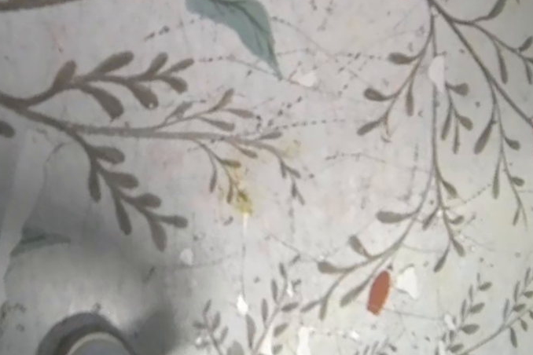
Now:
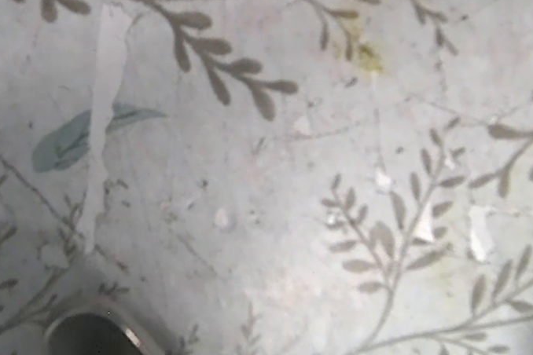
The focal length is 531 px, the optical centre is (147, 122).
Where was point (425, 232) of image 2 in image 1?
[267, 349]
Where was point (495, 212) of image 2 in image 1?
[315, 332]
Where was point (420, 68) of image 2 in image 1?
[278, 213]
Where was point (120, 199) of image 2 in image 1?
[16, 323]
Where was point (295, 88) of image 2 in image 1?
[185, 223]
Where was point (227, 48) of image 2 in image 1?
[134, 183]
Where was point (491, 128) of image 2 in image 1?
[320, 264]
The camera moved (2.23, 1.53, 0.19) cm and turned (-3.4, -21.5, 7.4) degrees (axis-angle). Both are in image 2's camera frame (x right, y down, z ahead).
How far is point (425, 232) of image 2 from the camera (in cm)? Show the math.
Same point in image 1: (267, 349)
Lens distortion: small, but non-square pixels can throw off triangulation
Estimated depth ≈ 10.3 cm
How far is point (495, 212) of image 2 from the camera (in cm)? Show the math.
Same point in image 1: (315, 332)
Lens distortion: small, but non-square pixels can throw off triangulation
Estimated depth ≈ 10.4 cm
